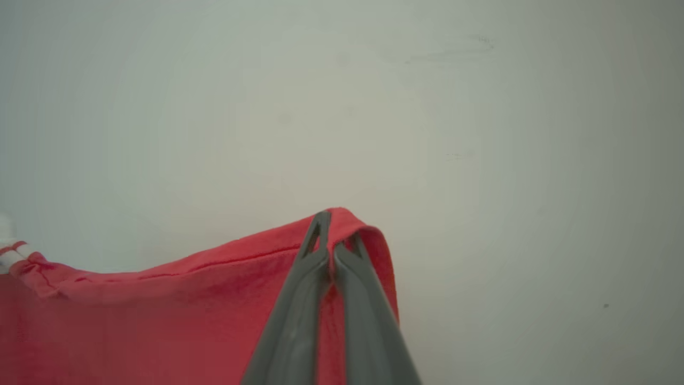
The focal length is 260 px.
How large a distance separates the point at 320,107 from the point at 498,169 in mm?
231

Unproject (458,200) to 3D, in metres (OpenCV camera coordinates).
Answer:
(0.141, 0.011, 0.320)

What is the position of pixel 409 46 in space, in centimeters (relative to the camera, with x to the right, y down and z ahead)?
(7.9, -17.2, 30.9)

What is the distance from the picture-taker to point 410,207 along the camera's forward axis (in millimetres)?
335

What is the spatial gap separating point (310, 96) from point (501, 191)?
0.263 metres

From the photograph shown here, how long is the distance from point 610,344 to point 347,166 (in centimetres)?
39.4

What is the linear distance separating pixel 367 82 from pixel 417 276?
25.4cm

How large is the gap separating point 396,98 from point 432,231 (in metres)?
0.171

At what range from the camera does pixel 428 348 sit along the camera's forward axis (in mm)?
351

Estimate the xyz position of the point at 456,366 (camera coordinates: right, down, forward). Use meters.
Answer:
(0.153, 0.233, 0.346)

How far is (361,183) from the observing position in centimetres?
34.6

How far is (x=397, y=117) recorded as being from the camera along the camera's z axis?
32.5 centimetres

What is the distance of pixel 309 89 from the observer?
1.127ft

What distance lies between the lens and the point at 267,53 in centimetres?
34.7

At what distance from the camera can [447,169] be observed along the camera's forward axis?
319 mm

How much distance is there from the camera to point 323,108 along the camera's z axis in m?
0.344

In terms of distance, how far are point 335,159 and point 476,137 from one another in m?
0.174

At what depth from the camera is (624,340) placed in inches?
11.98
